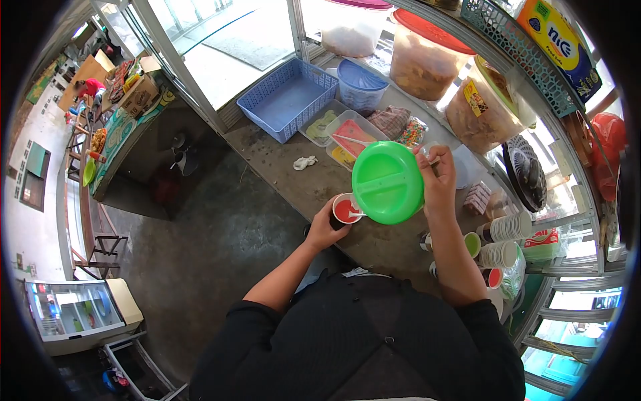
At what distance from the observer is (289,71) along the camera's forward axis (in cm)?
67.1

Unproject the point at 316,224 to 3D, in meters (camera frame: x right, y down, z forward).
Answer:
(-0.012, 0.067, 0.518)

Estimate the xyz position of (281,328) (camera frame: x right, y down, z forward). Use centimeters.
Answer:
(-7.0, 23.2, 30.5)

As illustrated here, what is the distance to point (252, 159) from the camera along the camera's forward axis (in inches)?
24.78

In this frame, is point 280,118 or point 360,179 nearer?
point 360,179

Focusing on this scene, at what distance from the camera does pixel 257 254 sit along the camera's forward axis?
1486 mm

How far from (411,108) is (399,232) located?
1.606ft

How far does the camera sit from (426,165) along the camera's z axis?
0.297 meters

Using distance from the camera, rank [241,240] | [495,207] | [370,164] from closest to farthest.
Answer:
[370,164] < [495,207] < [241,240]

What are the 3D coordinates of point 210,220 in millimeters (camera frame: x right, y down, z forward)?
(-967, 200, 1608)

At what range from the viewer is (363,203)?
1.318 feet

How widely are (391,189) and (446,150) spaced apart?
0.401 feet

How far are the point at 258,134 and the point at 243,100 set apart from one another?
134 millimetres

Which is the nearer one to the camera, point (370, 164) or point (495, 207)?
point (370, 164)

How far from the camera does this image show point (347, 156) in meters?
0.626

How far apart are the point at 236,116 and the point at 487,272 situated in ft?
3.383

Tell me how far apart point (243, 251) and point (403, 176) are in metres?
1.464

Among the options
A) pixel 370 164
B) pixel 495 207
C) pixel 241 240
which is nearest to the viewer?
pixel 370 164

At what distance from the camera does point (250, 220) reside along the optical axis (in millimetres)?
1545

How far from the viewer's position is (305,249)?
0.487 m

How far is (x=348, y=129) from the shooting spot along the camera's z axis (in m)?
0.596

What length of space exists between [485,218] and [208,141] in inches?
86.02
